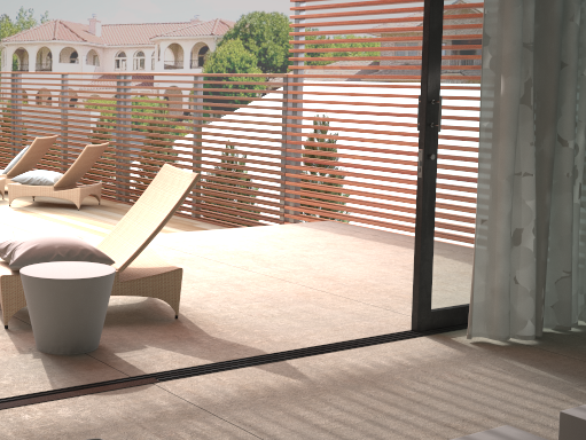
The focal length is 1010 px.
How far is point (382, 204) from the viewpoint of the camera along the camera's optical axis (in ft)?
31.2

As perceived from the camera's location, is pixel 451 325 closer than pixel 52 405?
No

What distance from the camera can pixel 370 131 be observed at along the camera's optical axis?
951cm

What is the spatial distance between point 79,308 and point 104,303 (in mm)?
159

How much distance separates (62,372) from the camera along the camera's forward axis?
4.62m

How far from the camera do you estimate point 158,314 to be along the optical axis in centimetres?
584

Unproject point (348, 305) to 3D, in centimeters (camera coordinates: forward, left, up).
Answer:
(625, -33, -52)

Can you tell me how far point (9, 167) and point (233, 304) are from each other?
8.74 meters

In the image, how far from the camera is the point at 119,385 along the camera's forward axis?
439 cm

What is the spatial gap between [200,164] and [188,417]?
8175 millimetres

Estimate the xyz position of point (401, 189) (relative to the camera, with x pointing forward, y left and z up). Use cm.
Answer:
(923, -98, 28)

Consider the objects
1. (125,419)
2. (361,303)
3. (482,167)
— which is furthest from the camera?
(361,303)

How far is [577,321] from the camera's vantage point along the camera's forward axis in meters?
5.73

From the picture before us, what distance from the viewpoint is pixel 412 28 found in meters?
9.00

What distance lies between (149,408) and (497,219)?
215cm

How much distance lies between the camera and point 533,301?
5395 millimetres

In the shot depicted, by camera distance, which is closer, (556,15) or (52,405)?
(52,405)

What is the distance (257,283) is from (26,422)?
306 centimetres

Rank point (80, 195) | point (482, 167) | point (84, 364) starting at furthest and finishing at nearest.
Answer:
point (80, 195) > point (482, 167) > point (84, 364)

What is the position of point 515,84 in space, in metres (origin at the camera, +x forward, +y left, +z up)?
(5.18, -1.12, 0.69)

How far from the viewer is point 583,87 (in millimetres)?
5542

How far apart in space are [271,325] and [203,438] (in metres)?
1.89

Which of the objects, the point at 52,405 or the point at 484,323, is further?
the point at 484,323
